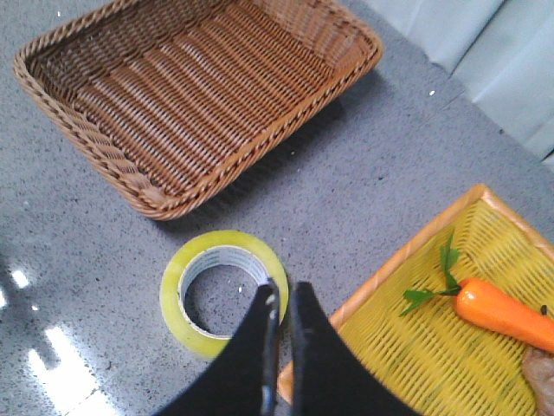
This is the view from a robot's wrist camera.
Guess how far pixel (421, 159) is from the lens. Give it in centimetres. Around 51.9 cm
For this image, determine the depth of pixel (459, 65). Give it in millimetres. Around 575 mm
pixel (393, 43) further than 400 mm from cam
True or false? True
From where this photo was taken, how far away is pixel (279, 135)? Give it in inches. Around 16.6 in
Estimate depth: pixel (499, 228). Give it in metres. Around 0.428 m
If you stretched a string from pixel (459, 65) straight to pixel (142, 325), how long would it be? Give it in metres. Around 0.506 m
